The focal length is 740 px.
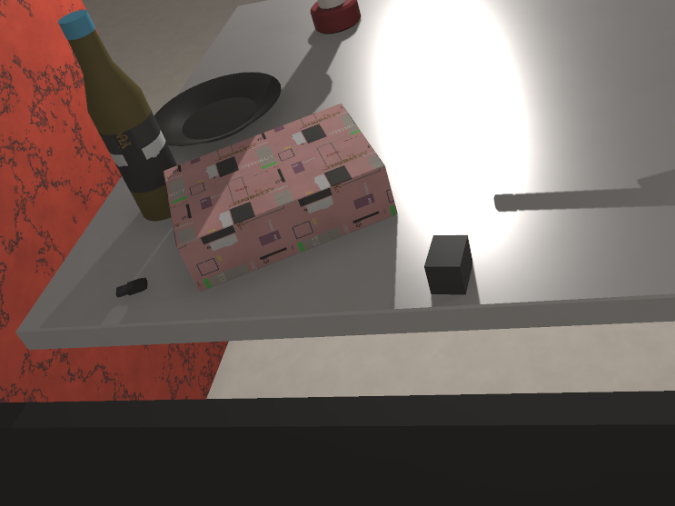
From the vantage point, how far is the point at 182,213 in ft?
2.359

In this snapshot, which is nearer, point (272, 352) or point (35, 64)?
point (35, 64)

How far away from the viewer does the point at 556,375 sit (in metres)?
1.519

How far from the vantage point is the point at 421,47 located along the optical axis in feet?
3.278

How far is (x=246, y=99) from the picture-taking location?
3.311 feet

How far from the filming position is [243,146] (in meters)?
0.791

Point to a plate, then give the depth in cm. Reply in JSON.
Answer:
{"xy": [217, 108], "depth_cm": 101.1}

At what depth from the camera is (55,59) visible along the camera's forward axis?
1.305 meters

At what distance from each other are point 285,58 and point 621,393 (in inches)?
32.92

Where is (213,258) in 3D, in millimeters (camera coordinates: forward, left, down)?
(697, 117, 5)

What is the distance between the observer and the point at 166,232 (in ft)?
2.666

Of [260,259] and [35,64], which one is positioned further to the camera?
[35,64]

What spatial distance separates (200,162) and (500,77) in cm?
37.0

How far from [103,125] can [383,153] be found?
11.79 inches

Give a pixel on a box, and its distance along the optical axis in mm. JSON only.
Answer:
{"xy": [275, 195], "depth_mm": 700}

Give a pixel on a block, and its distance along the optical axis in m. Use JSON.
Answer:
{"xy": [449, 264], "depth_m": 0.603}

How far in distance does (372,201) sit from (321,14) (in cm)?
49.9

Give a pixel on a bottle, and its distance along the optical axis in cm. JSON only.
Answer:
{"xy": [122, 118], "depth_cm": 75.5}

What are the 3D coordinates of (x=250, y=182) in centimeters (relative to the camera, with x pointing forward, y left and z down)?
(73.1, 8.6, -7.0)

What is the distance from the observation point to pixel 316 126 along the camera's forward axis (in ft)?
2.568

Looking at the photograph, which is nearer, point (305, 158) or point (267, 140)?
point (305, 158)
